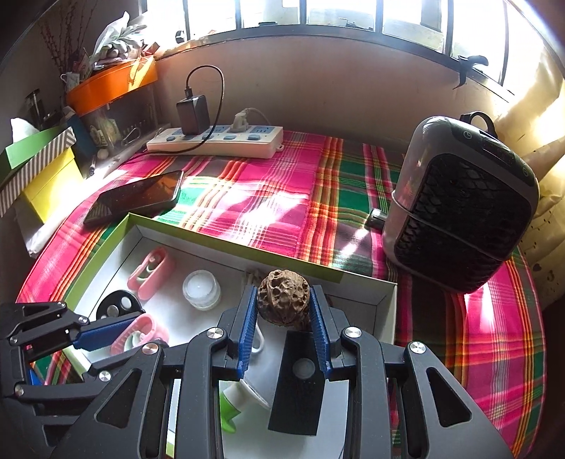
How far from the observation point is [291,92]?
1.194 feet

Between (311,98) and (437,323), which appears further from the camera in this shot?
(311,98)

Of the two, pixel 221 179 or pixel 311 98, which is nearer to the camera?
pixel 221 179

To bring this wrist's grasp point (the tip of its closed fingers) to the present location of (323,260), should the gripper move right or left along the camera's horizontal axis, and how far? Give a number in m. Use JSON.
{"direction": "right", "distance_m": 0.035}

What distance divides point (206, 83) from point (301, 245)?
17.96 inches

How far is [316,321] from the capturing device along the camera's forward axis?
92 mm

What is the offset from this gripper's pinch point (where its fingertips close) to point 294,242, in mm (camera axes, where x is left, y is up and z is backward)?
(-11, 31, -68)

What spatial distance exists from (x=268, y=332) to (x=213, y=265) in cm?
7.4

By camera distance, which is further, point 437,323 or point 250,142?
point 250,142

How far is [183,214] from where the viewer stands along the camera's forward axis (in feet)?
0.74

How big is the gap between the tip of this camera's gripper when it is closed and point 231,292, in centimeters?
5.2

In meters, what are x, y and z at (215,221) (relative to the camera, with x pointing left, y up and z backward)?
(0.067, 0.016, -0.216)

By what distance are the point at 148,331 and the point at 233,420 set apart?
0.259 feet

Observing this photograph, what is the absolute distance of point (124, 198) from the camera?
23.8 centimetres

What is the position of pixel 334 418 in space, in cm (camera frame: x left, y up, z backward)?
(-3.4, -11.6, -9.9)

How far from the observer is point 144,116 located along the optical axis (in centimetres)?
41.5

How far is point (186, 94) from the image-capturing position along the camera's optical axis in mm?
288

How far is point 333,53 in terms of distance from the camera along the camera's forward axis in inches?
11.05

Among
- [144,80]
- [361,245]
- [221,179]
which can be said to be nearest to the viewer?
[361,245]

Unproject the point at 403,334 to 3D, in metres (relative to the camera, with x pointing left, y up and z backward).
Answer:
(-0.095, -0.075, -0.136)

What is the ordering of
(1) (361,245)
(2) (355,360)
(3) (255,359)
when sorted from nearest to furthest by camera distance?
(2) (355,360) < (3) (255,359) < (1) (361,245)

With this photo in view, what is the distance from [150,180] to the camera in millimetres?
262

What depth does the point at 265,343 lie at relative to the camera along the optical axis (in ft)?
0.45

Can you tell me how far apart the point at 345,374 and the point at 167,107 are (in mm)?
649

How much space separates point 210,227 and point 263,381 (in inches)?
5.91

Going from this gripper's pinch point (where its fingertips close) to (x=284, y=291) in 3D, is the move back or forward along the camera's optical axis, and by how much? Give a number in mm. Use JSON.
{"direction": "back", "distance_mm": 26}

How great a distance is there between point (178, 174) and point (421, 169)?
0.28 meters
